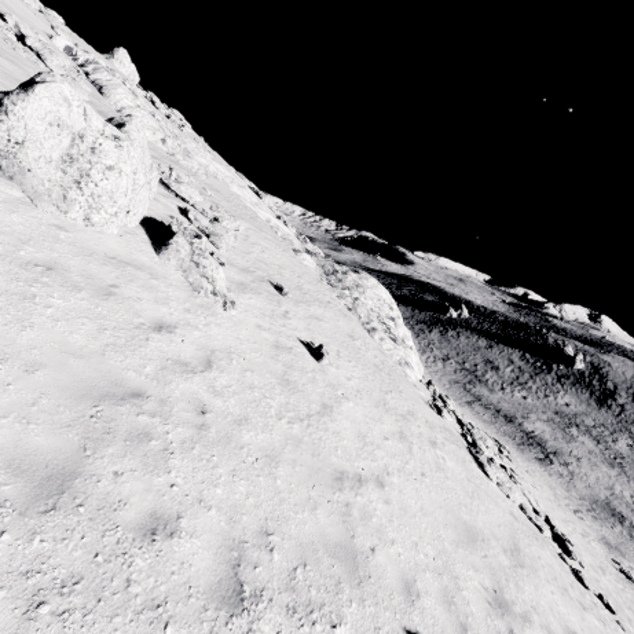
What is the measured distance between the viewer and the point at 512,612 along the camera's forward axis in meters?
8.70

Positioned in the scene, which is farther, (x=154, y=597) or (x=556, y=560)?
(x=556, y=560)

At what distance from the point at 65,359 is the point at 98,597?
317 centimetres

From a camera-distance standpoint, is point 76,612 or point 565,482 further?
point 565,482

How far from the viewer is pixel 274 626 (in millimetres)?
5024

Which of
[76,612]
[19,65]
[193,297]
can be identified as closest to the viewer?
[76,612]

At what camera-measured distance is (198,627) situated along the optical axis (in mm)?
4501

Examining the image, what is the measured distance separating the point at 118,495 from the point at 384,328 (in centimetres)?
1976

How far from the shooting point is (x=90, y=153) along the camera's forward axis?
867 centimetres

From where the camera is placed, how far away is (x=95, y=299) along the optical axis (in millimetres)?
7641

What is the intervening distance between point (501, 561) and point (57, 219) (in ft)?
39.6

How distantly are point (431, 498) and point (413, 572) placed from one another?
3.07 m

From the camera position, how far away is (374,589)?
6542 millimetres

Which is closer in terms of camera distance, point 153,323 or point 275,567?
point 275,567

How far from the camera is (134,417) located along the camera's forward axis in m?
6.11

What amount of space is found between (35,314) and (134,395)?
1.86 metres

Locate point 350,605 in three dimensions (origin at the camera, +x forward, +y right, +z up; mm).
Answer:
(5949, 422, -3713)

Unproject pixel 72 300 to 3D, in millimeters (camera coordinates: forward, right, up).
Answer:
(7173, -4022, 290)

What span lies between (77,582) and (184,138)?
2761 cm

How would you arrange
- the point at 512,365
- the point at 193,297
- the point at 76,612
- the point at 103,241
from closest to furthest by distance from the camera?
the point at 76,612 < the point at 103,241 < the point at 193,297 < the point at 512,365

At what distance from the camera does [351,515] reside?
7668mm

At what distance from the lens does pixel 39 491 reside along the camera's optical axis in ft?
14.7

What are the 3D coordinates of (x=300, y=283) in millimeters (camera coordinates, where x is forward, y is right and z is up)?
(18610, -712, 1451)
